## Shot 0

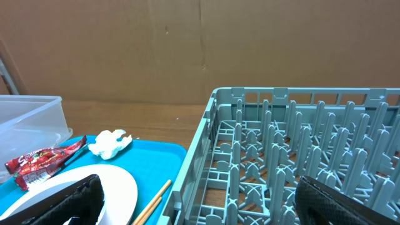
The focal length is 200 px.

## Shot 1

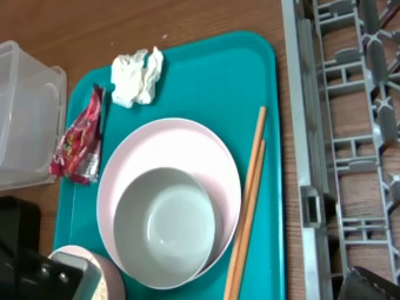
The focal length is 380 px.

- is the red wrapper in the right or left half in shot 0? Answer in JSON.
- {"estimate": "left"}
